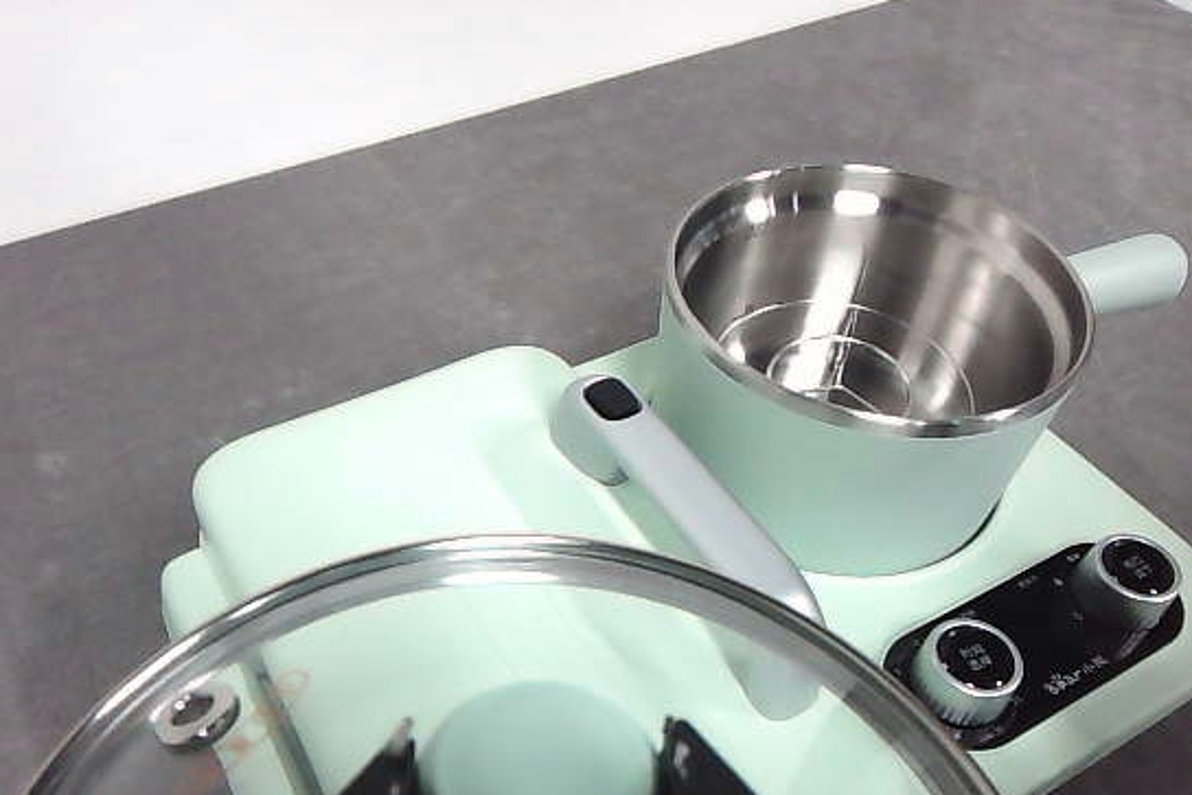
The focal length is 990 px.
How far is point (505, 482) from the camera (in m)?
0.381
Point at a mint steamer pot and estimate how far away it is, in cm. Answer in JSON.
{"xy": [870, 349], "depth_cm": 44.3}
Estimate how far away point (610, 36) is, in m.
0.739
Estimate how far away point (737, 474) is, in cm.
37.6
